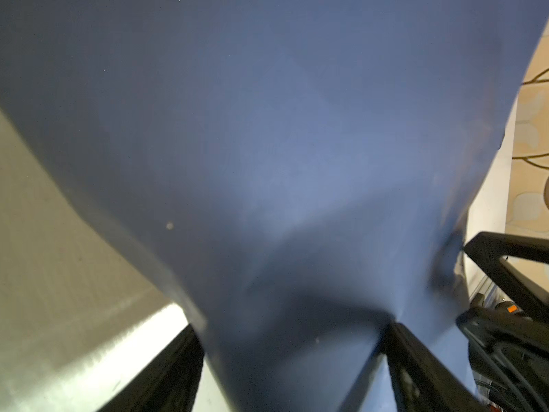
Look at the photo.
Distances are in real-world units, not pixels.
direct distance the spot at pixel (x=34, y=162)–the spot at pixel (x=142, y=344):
3.2 in
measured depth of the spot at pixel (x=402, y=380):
3.0 in
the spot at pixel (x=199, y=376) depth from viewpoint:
3.7 in
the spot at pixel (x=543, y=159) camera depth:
16.9 in
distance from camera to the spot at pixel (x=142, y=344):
4.4 in
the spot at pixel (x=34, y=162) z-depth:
3.4 in
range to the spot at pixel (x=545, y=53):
15.4 in
